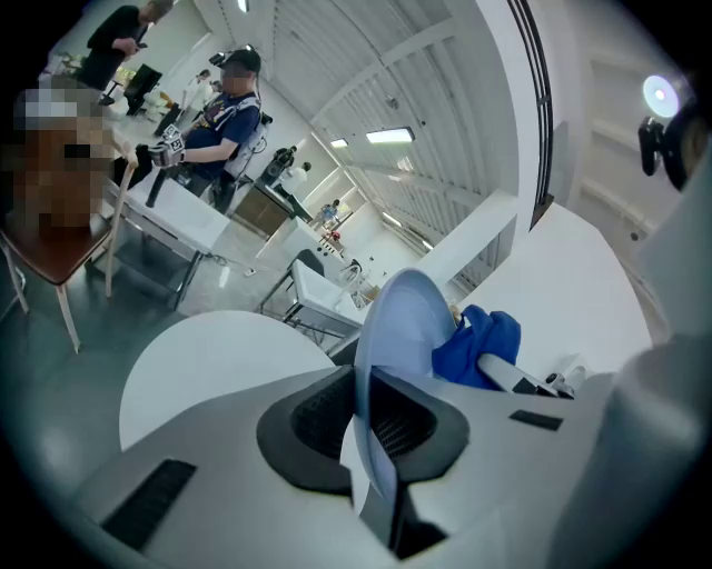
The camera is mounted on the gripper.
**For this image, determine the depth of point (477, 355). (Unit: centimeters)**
16.6 centimeters

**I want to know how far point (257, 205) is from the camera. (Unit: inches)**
90.3 inches

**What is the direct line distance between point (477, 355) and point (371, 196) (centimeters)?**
545.8 centimeters

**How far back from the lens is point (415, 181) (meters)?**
2.681 meters

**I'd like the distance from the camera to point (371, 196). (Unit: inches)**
190.7 inches

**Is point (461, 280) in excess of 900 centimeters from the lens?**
no

